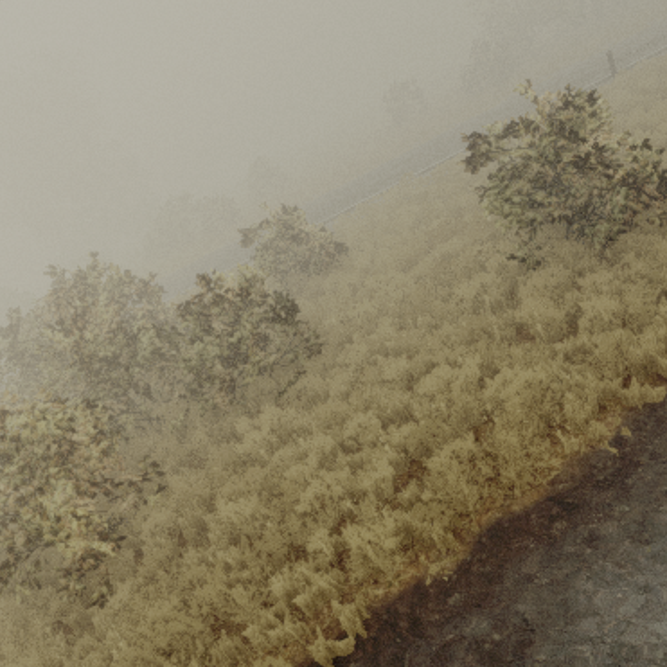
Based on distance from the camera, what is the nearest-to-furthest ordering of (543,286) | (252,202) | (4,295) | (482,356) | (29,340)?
(482,356), (543,286), (29,340), (4,295), (252,202)

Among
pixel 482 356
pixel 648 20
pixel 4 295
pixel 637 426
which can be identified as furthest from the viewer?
pixel 4 295

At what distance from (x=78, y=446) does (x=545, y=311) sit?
7160mm

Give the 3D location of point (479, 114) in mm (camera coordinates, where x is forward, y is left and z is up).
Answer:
(31121, -7287, 11173)

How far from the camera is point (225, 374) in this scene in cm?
991

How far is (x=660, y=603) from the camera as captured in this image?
4.72 meters

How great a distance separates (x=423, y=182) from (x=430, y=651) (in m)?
18.9

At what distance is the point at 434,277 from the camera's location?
492 inches

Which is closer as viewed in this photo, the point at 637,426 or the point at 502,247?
the point at 637,426

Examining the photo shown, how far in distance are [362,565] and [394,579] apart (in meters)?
0.35

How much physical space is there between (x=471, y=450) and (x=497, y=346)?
2.06 m

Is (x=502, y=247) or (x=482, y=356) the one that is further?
(x=502, y=247)

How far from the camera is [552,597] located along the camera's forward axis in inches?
200

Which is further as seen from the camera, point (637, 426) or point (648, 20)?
point (648, 20)

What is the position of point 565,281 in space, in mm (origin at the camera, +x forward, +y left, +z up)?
(9685, -3644, 801)

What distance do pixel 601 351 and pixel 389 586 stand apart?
373 centimetres

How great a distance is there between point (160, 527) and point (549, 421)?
5379 millimetres

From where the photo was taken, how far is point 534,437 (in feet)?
21.7
